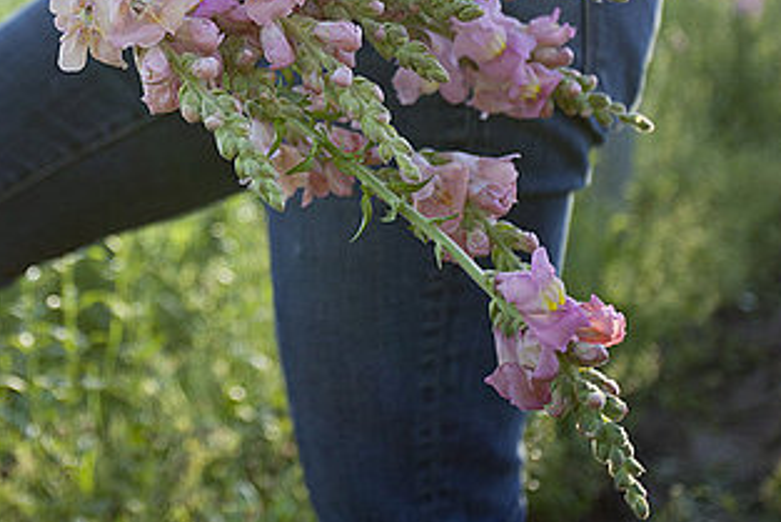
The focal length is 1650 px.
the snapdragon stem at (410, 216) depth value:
871 millimeters.
